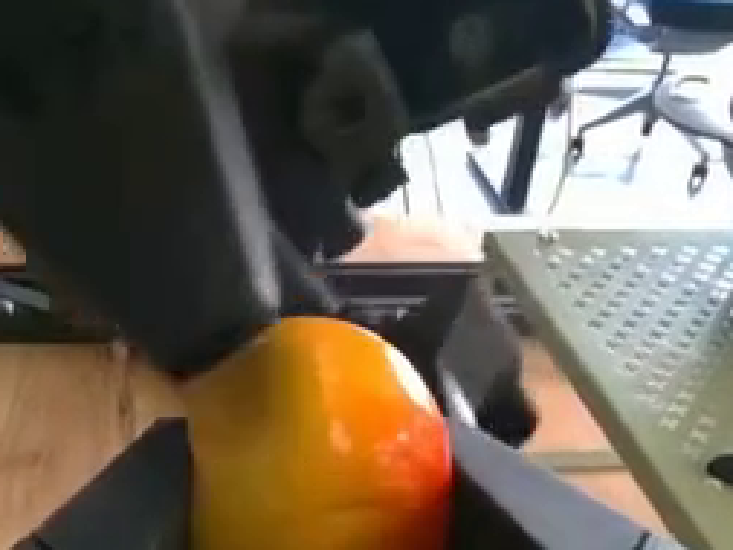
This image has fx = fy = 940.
[request] Give me the depth of the spot at (711, 441).
(A) 29.4 in
(B) 13.9 in
[reply] B
[request] Taking depth into account, what's the distance between the spot at (711, 441) and the orange fruit seen at (320, 479)?
(A) 18.1 in
(B) 11.8 in
(C) 7.6 in
(D) 5.0 in
[reply] B
[request] How far away from the viewer does the spot at (296, 33) sit?
(A) 4.5 in
(B) 6.6 in
[reply] B
[request] Checking: how far is the spot at (543, 201) from the spot at (305, 15)?
(A) 170.4 in
(B) 109.5 in
[reply] B
[request] Which is at a greater distance from the camera, the spot at (705, 160) or the orange fruit seen at (320, 479)?
(A) the spot at (705, 160)
(B) the orange fruit seen at (320, 479)
[reply] A
[request] Less than 4 in between the lens and the spot at (305, 15)?
(A) Yes
(B) No
[reply] B
[request] Please determine whether the spot at (717, 510) is closer to the camera than the spot at (13, 340).
(A) No
(B) Yes
[reply] B
[request] From this vantage point, how far off is the spot at (543, 201)?
(A) 114.1 in
(B) 203.3 in
(C) 362.0 in
(D) 64.1 in
[reply] A
